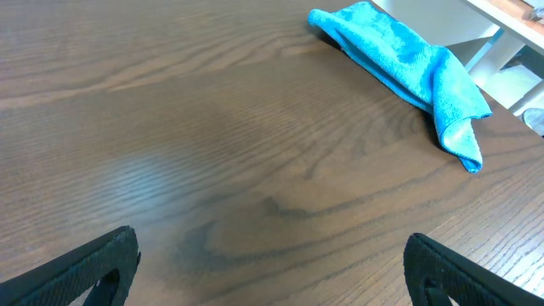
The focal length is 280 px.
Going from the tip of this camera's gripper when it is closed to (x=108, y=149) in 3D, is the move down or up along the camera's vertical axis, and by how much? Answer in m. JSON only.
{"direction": "up", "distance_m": 0.037}

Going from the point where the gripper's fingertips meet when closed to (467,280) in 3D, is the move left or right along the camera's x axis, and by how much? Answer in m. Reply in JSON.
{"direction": "right", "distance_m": 0.048}

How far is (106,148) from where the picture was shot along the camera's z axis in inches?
10.02

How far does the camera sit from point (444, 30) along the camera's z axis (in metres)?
1.13

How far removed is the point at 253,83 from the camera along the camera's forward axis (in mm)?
342

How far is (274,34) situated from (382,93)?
180 mm

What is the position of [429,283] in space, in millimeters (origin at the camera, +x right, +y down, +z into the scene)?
(48, 39, 82)

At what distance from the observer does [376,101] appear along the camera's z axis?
14.40 inches

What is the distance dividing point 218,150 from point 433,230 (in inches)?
8.82

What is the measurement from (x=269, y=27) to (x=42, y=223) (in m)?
0.37

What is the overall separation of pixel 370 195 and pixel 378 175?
29 mm

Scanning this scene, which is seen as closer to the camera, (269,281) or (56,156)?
(269,281)

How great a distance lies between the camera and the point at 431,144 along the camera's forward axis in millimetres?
336

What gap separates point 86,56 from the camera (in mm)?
318

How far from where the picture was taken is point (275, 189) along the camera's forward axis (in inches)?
10.30

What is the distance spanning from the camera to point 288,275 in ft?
0.72

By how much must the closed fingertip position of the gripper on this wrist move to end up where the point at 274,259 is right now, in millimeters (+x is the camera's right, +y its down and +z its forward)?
(5, 53, 130)

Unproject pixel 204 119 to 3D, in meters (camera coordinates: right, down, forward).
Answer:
(-0.070, -0.035, 0.295)

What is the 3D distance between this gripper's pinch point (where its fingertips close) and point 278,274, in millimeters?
138

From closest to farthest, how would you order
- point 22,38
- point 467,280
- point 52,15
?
point 467,280 → point 22,38 → point 52,15

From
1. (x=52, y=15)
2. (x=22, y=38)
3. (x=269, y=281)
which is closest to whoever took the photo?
(x=269, y=281)

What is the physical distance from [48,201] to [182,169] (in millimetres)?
106

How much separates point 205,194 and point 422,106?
0.988 feet

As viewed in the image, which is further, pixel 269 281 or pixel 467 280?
pixel 269 281

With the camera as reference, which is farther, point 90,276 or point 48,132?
point 48,132

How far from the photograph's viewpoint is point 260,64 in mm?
366

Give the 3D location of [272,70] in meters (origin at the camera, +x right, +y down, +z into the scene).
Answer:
(0.004, -0.106, 0.362)
